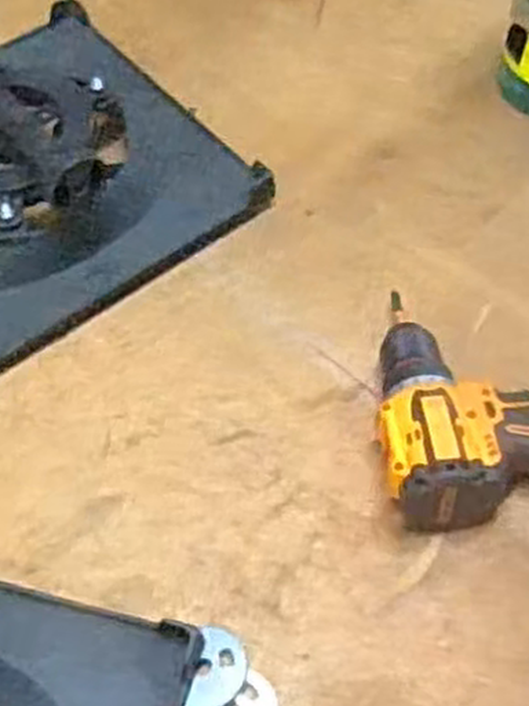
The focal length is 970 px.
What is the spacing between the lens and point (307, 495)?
0.633 m

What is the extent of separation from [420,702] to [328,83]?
0.528 metres

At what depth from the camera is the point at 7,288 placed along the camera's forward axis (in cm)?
69.8

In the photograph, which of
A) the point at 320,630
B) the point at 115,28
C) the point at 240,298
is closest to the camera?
the point at 320,630

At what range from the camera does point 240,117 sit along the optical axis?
32.25 inches

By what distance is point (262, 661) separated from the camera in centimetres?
57.0

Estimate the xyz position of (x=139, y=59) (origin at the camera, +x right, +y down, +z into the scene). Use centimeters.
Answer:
(-10.9, -25.8, 85.7)

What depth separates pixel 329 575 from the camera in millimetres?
598

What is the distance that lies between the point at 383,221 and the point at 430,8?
26.4 centimetres

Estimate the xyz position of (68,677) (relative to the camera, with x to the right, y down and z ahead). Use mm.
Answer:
(-108, 179, 541)

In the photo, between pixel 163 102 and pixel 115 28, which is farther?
pixel 115 28

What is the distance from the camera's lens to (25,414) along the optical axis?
667mm

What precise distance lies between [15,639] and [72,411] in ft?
0.562

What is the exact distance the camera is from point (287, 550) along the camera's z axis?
2.001ft

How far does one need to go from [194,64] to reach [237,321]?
0.279 m

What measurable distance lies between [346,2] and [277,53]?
0.317ft

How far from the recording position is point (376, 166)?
790 millimetres

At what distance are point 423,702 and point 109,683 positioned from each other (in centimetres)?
17.9

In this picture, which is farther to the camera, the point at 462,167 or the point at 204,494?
the point at 462,167

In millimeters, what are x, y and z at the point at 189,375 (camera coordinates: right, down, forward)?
(-53, 16, 686)

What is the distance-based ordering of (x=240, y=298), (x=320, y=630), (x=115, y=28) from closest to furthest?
(x=320, y=630) → (x=240, y=298) → (x=115, y=28)

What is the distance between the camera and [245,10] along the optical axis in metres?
0.907
